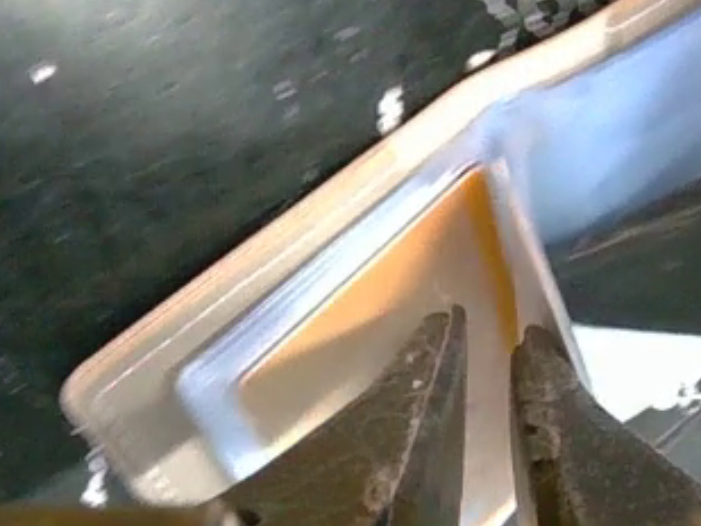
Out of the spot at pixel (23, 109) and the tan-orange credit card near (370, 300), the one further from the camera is the tan-orange credit card near (370, 300).
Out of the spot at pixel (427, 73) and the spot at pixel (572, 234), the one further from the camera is the spot at pixel (572, 234).
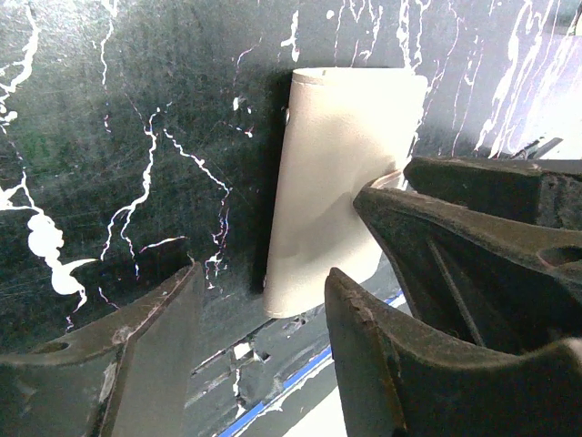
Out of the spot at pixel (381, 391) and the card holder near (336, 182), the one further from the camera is the card holder near (336, 182).
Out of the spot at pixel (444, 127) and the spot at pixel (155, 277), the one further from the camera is the spot at pixel (444, 127).
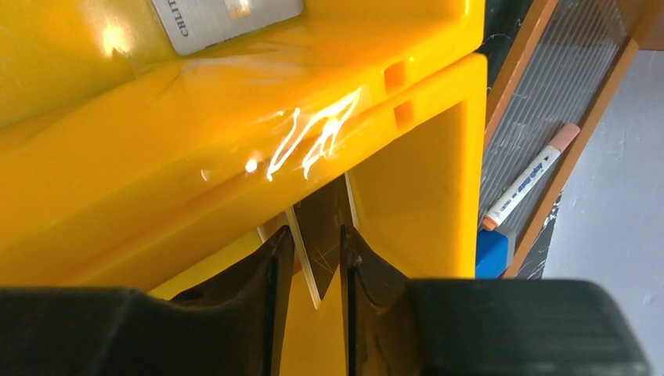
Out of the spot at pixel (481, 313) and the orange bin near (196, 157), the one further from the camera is the orange bin near (196, 157).
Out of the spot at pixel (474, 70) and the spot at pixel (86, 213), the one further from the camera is the spot at pixel (474, 70).
